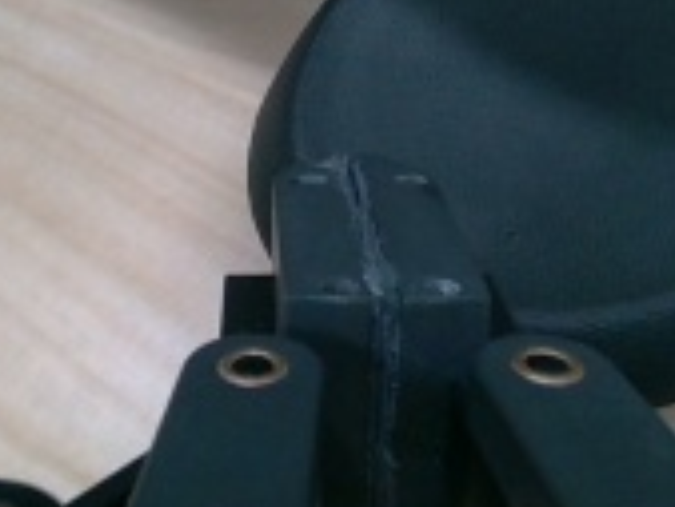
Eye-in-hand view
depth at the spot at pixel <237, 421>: 0.066 metres
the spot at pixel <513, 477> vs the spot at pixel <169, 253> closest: The spot at pixel <513, 477>
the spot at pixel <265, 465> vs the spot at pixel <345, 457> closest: The spot at pixel <265, 465>
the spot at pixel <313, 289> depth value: 0.079 metres
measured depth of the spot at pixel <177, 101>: 0.180 metres
